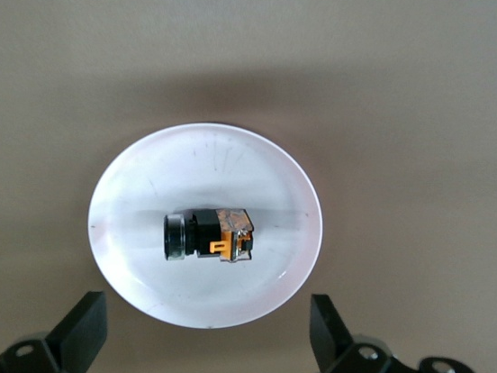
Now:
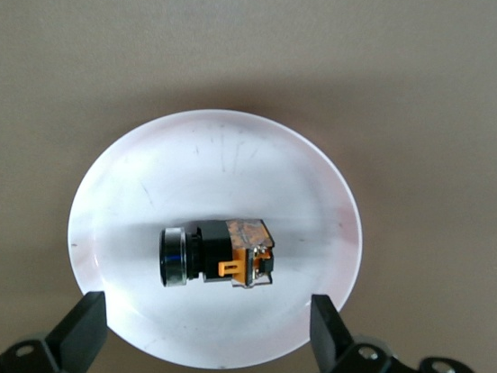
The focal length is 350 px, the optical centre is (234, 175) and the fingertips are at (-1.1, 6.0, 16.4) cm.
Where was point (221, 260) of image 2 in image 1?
[212, 240]
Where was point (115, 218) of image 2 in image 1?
[126, 205]
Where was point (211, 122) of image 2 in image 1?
[206, 131]
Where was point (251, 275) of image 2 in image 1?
[235, 252]
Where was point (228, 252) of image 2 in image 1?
[217, 234]
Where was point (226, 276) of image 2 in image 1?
[215, 252]
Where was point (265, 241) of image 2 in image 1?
[246, 226]
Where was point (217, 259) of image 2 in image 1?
[209, 240]
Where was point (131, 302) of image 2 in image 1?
[136, 274]
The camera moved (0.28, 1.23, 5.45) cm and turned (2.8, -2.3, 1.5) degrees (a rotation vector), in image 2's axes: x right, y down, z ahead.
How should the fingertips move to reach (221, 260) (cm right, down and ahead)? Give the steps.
In image 1: (212, 240)
Lens distortion: small
With the camera's turn undone = (212, 240) rotated by (-2.8, 2.3, -1.5) degrees = (228, 258)
Parallax in x = 228 - 221 = 7 px, too small to triangulate
Depth ≈ 20.2 cm
Right of the camera = (x - centre x) · depth / focal length = (221 - 234) · 20.2 / 350 = -0.8 cm
Down from the camera = (y - centre y) · depth / focal length = (260 - 175) · 20.2 / 350 = 4.9 cm
Offset = (right, down, depth) - fingertips = (-0.8, 4.9, 20.2) - (-1.1, 6.0, 16.4) = (0.3, -1.1, 3.8) cm
Would closing now pinch that exact spot? no
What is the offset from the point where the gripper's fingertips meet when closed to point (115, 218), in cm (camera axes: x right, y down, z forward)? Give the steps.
In image 1: (126, 205)
Lens distortion: small
With the camera's turn undone = (126, 205) rotated by (-2.8, 2.3, -1.5) degrees = (142, 224)
Parallax in x = 142 - 115 = 27 px
Pixels from centre = 142 - 234 = -92 px
Depth = (focal length · move right - pixels from centre · move ahead) / parallax = (350 · 0.28 - (-92) · 5.45) / 27 = (98 - (-501.4)) / 27 = 599.4 / 27 = 22.2 cm
Right of the camera = (x - centre x) · depth / focal length = (115 - 234) · 22.2 / 350 = -7.5 cm
Down from the camera = (y - centre y) · depth / focal length = (218 - 175) · 22.2 / 350 = 2.7 cm
Offset = (right, down, depth) - fingertips = (-7.5, 2.7, 22.2) - (-1.1, 6.0, 16.4) = (-6.4, -3.3, 5.8) cm
Would closing now pinch that exact spot? no
